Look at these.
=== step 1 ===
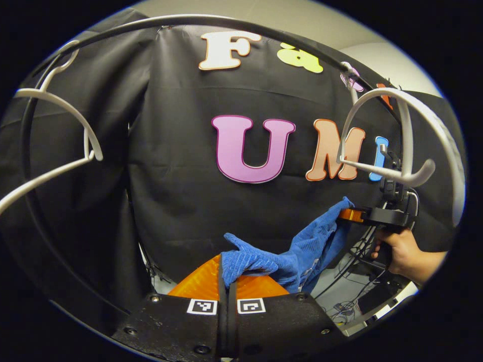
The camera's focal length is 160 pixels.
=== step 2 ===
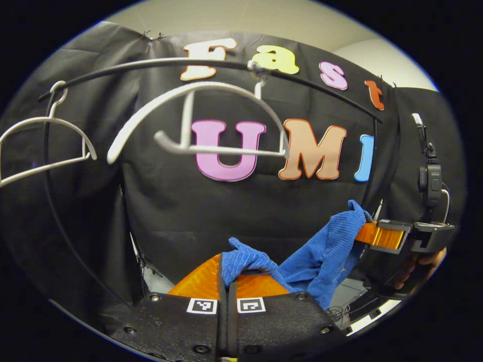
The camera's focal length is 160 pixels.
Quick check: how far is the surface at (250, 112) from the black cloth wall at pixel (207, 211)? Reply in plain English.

Roughly 488 mm in a straight line.

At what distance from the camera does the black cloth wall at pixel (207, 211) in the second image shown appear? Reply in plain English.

About 639 mm.

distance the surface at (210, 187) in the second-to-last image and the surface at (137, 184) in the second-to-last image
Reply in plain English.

Looks like 293 mm.

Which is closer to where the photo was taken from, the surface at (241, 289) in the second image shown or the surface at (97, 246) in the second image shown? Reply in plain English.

Looks like the surface at (241, 289) in the second image shown.

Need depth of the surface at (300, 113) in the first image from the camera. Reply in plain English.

I'd say 538 mm.

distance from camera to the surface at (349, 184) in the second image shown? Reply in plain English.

Depth: 663 mm.

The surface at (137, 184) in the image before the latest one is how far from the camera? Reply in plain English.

Estimated at 523 mm.

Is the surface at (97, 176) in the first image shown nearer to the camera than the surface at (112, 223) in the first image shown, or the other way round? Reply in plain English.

It looks like the surface at (97, 176) in the first image shown is nearer.

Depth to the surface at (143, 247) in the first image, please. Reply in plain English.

I'd estimate 614 mm.

